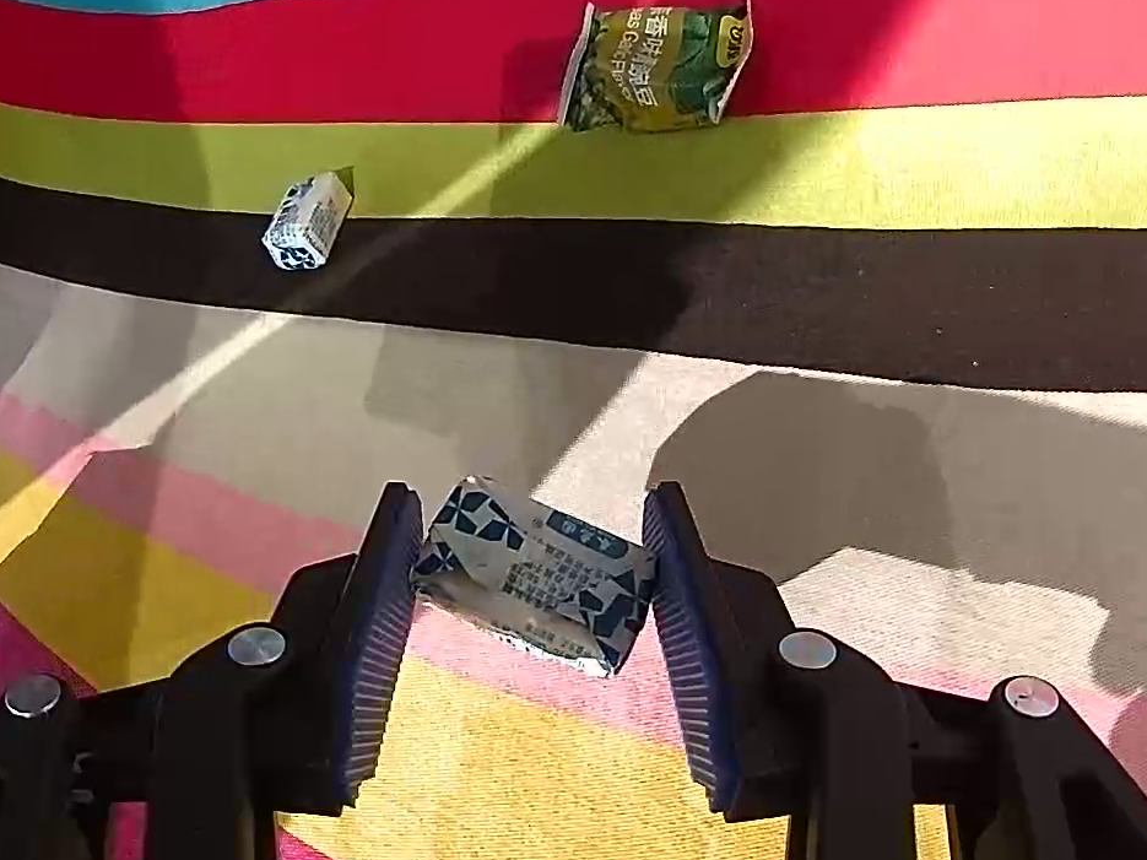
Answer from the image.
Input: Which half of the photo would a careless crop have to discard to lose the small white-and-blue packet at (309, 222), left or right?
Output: Left
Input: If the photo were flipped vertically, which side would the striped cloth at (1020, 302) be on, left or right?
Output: Right
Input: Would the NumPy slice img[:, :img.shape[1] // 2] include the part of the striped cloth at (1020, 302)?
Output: No
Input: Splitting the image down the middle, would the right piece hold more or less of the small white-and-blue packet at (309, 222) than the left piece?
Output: Less
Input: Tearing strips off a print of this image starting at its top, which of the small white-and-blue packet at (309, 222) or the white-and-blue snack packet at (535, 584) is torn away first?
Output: The small white-and-blue packet
